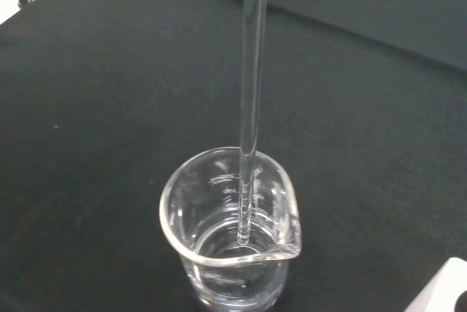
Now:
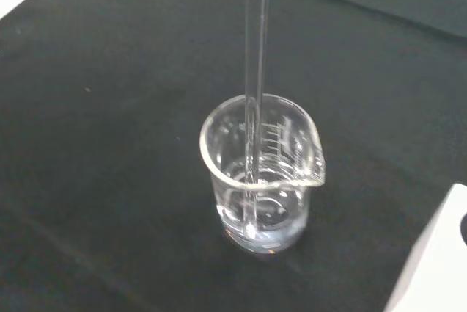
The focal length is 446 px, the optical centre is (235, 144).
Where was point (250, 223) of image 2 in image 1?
[221, 294]
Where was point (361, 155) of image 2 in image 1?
[351, 202]
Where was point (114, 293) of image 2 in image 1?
out of view
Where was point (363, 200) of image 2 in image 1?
[352, 255]
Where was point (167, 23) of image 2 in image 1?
[145, 51]
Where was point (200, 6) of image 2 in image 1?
[181, 33]
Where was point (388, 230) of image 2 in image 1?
[380, 291]
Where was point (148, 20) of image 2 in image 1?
[125, 48]
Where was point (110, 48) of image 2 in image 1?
[82, 80]
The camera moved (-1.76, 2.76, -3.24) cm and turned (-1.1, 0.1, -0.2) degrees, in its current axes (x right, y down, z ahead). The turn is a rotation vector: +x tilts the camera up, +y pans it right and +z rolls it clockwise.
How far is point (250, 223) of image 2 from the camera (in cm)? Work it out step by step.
In image 1: (221, 294)
Lens distortion: small
Without the rotation = (221, 294) rotated by (1.1, -0.1, 0.2) degrees = (220, 284)
Disparity in y = 284 - 223 = 61 px
Pixels from centre = 284 - 144 = 140 px
Depth = (focal length × move down - pixels from centre × move ahead) / disparity = (446 × 2.76 - 140 × (-3.24)) / 61 = (1230.96 - (-453.6)) / 61 = 1684.56 / 61 = 27.6 cm
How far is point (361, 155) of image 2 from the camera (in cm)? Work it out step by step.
In image 1: (351, 202)
Lens distortion: small
Without the rotation = (351, 202) rotated by (1.1, -0.1, 0.2) degrees = (350, 194)
Disparity in y = 194 - 155 = 39 px
Pixels from centre = 194 - 144 = 50 px
Depth = (focal length × move down - pixels from centre × move ahead) / disparity = (446 × 2.76 - 50 × (-3.24)) / 39 = (1230.96 - (-162)) / 39 = 1392.96 / 39 = 35.7 cm
